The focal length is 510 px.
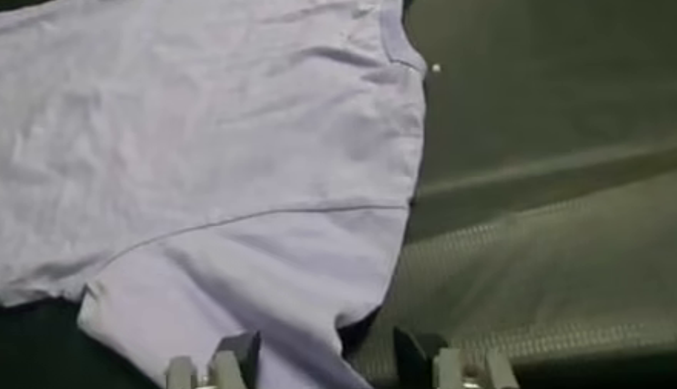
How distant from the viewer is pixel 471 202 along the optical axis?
0.279 m

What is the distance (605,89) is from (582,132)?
0.037 metres

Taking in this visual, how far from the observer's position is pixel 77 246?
310 mm

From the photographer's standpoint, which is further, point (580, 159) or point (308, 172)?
point (308, 172)

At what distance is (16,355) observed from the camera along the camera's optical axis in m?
0.272

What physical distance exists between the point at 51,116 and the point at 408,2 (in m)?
0.318

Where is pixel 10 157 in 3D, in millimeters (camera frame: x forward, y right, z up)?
(402, -273, 31)

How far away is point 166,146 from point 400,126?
6.63 inches

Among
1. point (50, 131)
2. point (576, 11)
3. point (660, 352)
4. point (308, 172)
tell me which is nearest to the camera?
point (660, 352)

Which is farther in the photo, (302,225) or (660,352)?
(302,225)

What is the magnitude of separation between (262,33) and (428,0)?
139 mm

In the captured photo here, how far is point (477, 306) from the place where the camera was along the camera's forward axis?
238 millimetres

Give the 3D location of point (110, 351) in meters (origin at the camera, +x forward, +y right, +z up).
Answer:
(0.261, -0.124, -0.085)

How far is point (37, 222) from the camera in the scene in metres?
0.339

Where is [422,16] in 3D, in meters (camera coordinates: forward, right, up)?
(0.397, 0.063, 0.135)

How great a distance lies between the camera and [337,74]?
1.232ft

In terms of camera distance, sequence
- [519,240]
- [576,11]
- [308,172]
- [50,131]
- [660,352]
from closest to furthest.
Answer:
[660,352], [519,240], [308,172], [576,11], [50,131]

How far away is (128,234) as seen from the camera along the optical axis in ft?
1.009

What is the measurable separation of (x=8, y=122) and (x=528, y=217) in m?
0.442

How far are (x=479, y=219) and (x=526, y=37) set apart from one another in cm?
15.5

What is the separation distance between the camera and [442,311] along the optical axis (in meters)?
0.241

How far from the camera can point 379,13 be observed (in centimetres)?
41.4

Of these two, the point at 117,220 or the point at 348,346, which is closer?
the point at 348,346
